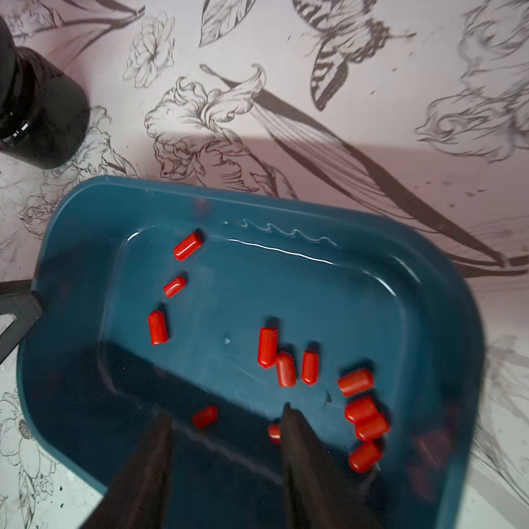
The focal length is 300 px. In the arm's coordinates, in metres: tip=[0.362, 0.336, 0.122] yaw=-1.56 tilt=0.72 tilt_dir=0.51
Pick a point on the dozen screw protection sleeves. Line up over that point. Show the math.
Dozen screw protection sleeves: pixel (286, 368)
Where the gripper would land: (291, 371)
Offset right in the picture ≈ -0.003 m
Offset up in the picture ≈ 0.002 m
Picture right, in the arm's axes = (cos(yaw), sin(yaw)) = (cos(-1.56), sin(-1.56)) = (0.011, -1.000)
Picture up, in the arm's axes = (-sin(yaw), cos(yaw)) = (1.000, 0.011)
Move = offset right × picture right + offset up × picture up = -0.003 × (0.011, -1.000) + 0.002 × (1.000, 0.011) = (0.002, 0.003) m
Goal = tip + move = (0.362, 0.336) + (0.002, 0.003) = (0.364, 0.339) m
Distance to move = √(0.002² + 0.003²) = 0.004 m
Lined up before the move (within 0.02 m)? 0.004 < 0.02, so yes
